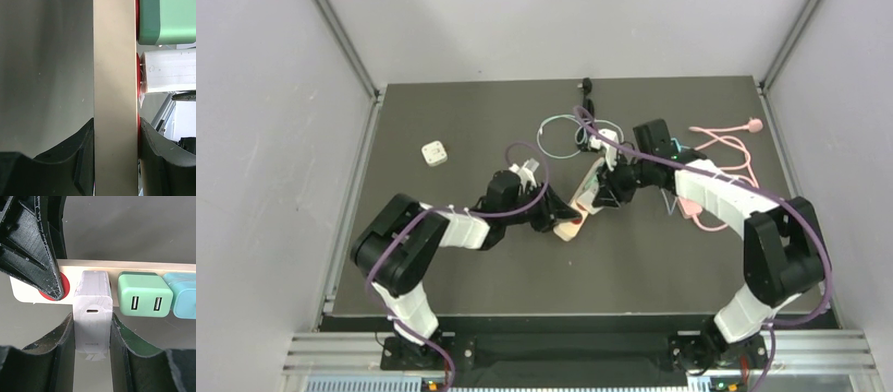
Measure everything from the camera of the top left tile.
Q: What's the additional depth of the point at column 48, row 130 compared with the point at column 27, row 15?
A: about 3.6 cm
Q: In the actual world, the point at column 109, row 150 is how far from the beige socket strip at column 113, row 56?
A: about 5.9 cm
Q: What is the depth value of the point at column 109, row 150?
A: about 11.3 cm
